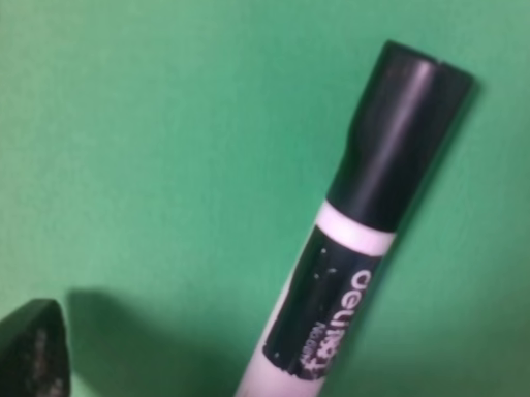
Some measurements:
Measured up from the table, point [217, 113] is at 0.0 centimetres.
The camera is 12.8 centimetres above the table.
